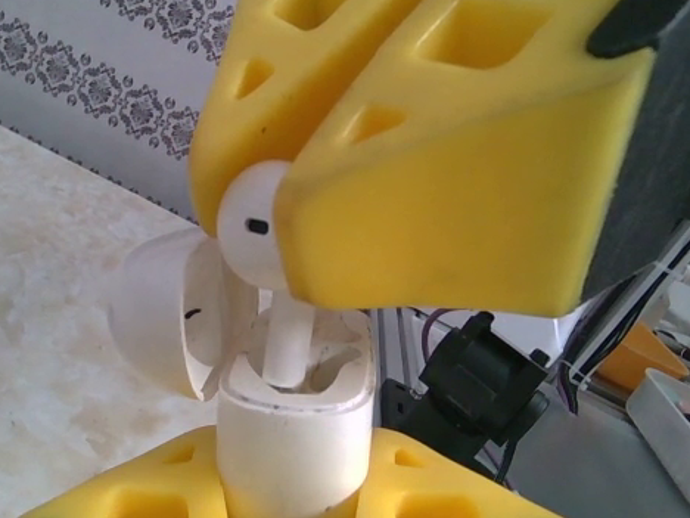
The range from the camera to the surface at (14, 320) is 408 mm.
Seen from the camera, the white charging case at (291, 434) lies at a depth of 67 mm.
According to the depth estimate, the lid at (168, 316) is 73 mm from the camera.
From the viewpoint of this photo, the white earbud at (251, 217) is 65 mm away.
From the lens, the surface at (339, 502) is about 71 mm away.
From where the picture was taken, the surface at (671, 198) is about 83 mm away.
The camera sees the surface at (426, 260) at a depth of 66 mm.
